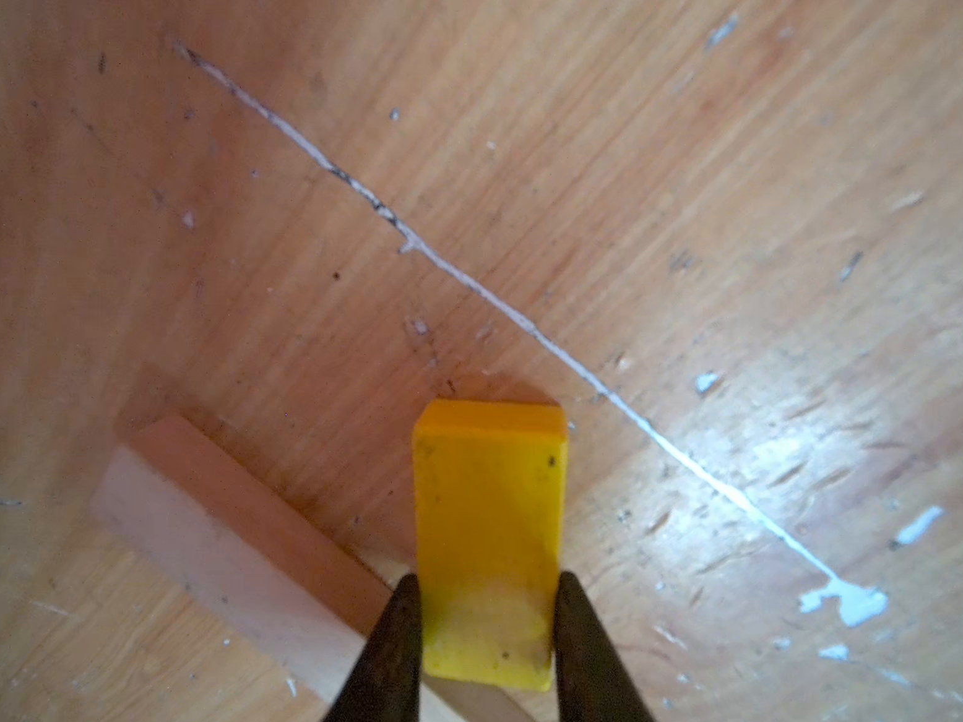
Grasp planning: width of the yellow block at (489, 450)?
0.028 m
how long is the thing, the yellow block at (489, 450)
0.058 m
